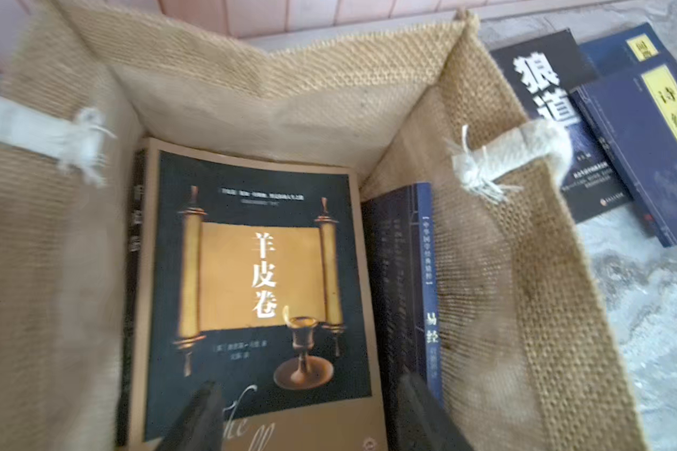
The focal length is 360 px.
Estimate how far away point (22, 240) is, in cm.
12.3
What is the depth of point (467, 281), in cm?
17.3
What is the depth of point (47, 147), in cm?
13.2
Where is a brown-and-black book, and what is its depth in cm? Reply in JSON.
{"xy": [250, 312], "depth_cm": 20.4}
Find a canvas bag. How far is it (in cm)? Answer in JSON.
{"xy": [368, 101], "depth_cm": 18.3}
